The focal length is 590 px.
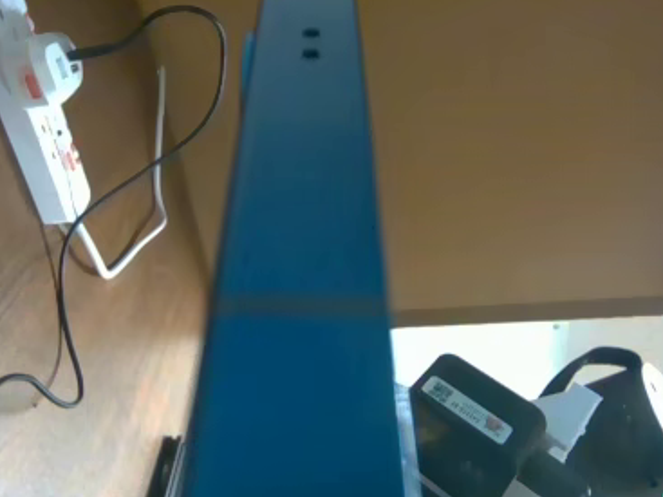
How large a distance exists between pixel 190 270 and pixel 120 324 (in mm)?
270

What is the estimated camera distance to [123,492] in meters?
0.588

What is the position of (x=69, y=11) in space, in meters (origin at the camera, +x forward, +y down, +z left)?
(0.586, -0.237, 0.264)

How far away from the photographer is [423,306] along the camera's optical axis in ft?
3.300

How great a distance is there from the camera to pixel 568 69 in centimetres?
80.9

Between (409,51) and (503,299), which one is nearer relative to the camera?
(409,51)

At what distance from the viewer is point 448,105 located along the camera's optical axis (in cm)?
83.6

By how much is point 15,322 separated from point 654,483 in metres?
0.428

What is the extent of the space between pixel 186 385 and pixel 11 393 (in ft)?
1.301

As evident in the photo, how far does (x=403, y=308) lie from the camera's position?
100.9 centimetres

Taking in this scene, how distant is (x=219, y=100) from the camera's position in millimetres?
843

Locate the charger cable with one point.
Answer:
(64, 328)

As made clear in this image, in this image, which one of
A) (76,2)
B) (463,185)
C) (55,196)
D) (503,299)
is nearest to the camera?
(55,196)

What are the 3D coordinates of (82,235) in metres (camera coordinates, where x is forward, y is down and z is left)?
(0.539, -0.012, 0.233)

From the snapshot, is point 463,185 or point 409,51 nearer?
point 409,51

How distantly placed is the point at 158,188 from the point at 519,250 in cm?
56.4

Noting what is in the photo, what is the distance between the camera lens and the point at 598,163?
87.1cm

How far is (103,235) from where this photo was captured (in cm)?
61.2
